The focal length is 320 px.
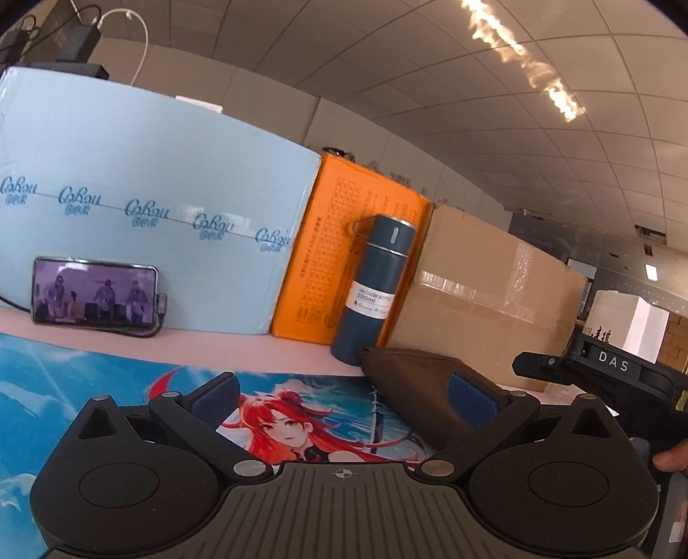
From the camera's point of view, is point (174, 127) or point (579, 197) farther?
point (579, 197)

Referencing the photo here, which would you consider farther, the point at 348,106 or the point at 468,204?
the point at 468,204

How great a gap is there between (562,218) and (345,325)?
587.1cm

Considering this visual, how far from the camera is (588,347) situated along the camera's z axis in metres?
0.142

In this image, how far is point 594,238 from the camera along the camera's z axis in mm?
4413

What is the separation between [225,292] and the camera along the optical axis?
405 mm

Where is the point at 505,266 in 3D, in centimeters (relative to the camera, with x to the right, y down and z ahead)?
(29.3, -5.5, 53.4)

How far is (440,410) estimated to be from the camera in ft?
1.028

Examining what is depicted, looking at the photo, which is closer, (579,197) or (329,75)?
(329,75)

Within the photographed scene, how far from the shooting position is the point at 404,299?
0.525m

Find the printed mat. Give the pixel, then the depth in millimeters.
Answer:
[86, 379], 204 millimeters

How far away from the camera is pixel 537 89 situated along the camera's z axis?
1.890m

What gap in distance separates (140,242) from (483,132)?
12.665ft

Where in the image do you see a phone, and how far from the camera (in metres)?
(95, 293), 0.278 metres

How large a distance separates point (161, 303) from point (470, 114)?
11.775 ft

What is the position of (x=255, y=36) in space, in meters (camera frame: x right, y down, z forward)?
(-0.901, -2.623, 2.344)

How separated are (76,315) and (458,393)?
37.3 cm

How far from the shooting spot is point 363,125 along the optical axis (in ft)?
13.214

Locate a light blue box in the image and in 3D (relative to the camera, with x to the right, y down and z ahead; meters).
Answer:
(142,207), at (-0.229, -0.101, 0.301)

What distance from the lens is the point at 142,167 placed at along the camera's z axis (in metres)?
0.286
